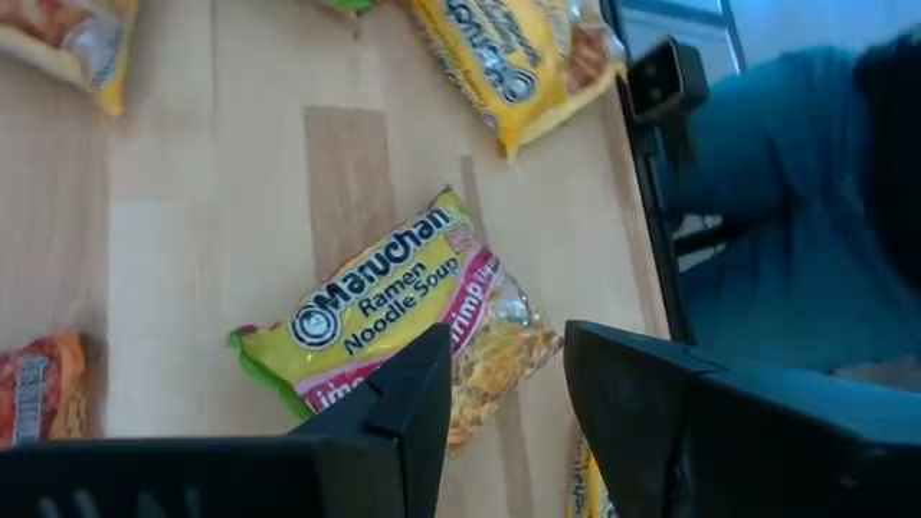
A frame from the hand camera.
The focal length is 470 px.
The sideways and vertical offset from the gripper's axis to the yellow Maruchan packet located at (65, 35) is 173 mm left and 79 mm up.
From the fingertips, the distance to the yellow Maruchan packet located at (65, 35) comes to 221 mm.
